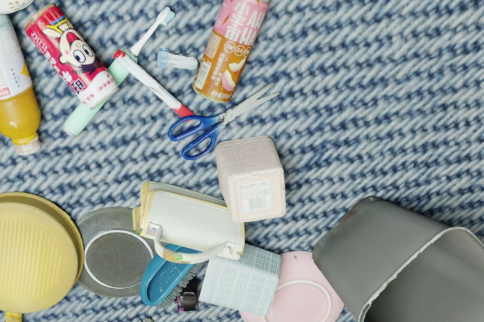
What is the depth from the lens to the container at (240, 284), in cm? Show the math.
Edge pixels: (206, 268), (277, 285)
Actual size across the view ~ 11.7 cm
Apparent size = sqrt((277 - 206)**2 + (285 - 268)**2) = 73 px
Focal length ~ 590 px
Distance = focal length * actual size / apparent size = 590 * 11.7 / 73 = 94.6 cm
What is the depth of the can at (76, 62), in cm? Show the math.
Edge pixels: (35, 12), (105, 99)
Actual size across the view ~ 14.5 cm
Apparent size = sqrt((105 - 35)**2 + (99 - 12)**2) = 112 px
Distance = focal length * actual size / apparent size = 590 * 14.5 / 112 = 76.4 cm
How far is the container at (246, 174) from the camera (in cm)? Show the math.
Edge pixels: (245, 138), (258, 220)
Actual size across the view ~ 12.1 cm
Apparent size = sqrt((258 - 245)**2 + (220 - 138)**2) = 83 px
Distance = focal length * actual size / apparent size = 590 * 12.1 / 83 = 86.0 cm
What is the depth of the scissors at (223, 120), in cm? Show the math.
Edge pixels: (181, 150), (271, 85)
Actual size across the view ~ 15.9 cm
Apparent size = sqrt((271 - 181)**2 + (150 - 85)**2) = 111 px
Distance = focal length * actual size / apparent size = 590 * 15.9 / 111 = 84.5 cm
